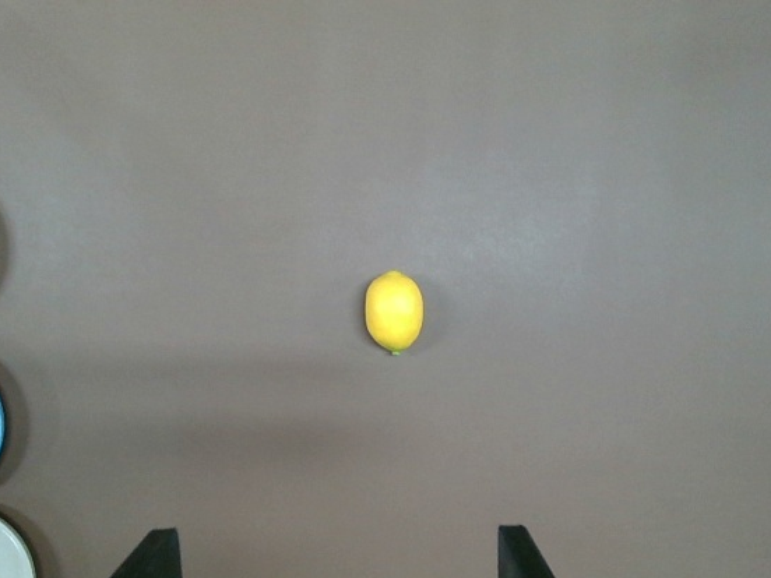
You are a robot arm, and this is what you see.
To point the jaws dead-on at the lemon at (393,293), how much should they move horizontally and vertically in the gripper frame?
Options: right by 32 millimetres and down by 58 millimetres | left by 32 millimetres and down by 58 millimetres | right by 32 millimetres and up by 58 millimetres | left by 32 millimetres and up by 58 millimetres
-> right by 32 millimetres and up by 58 millimetres
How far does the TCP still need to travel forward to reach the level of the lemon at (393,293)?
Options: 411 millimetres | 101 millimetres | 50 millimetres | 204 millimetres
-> 411 millimetres
